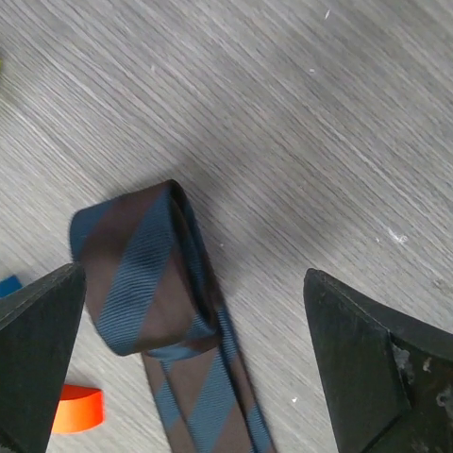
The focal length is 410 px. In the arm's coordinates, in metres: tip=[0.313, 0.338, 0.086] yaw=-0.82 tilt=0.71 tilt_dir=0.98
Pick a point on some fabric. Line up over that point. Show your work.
Fabric: pixel (154, 297)
Where the gripper would land: (220, 234)
Error right in the picture ~ -0.021 m
Error up in the picture ~ -0.019 m
Picture right, in the arm's axes = (cos(yaw), sin(yaw)) = (cos(-0.82), sin(-0.82)) = (0.682, -0.731)
Picture up, in the arm's axes = (-sin(yaw), cos(yaw)) = (0.731, 0.682)
Move = error right * picture right + error up * picture up = -0.021 * (0.682, -0.731) + (-0.019) * (0.731, 0.682) = (-0.028, 0.002) m
Target = tip + move = (0.313, 0.338) + (-0.028, 0.002) = (0.285, 0.340) m
Distance to move = sqrt((-0.028)**2 + 0.002**2) = 0.028 m
Lined up before moving (within 0.02 m)? 0.028 >= 0.02, so no
